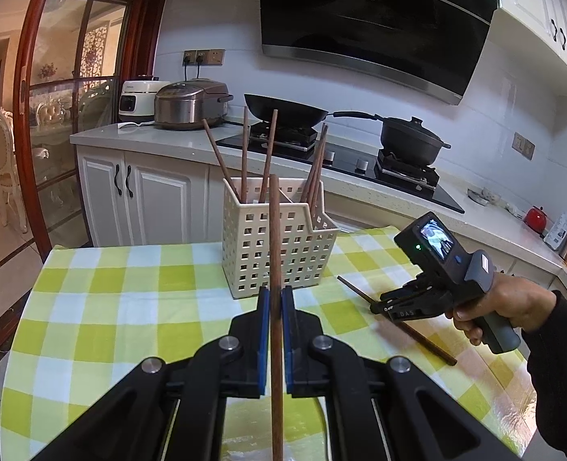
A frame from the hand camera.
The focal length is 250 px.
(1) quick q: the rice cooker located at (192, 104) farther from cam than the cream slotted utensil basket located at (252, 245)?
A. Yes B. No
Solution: A
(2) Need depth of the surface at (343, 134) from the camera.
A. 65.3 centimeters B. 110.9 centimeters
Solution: B
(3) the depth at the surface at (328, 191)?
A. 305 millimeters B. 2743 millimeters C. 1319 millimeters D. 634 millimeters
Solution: D
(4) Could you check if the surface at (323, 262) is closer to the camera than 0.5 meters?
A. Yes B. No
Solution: A
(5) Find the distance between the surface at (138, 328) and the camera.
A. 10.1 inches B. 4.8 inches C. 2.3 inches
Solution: A
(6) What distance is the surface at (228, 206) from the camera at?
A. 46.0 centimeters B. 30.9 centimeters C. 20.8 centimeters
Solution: B
